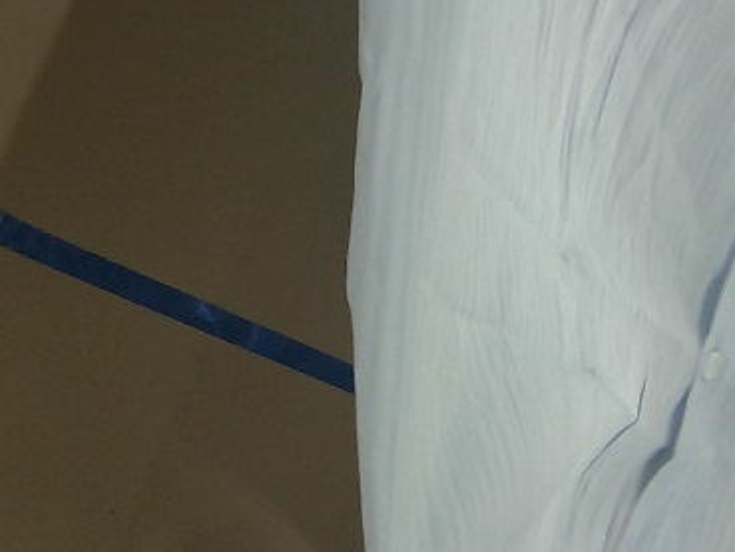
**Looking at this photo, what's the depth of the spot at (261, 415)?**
roughly 13.2in

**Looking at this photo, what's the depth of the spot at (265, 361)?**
roughly 13.1in

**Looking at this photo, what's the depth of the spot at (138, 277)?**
roughly 12.3in

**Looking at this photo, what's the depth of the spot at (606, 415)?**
roughly 12.8in

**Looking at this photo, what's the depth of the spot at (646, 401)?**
roughly 13.3in

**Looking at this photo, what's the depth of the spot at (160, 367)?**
roughly 12.6in

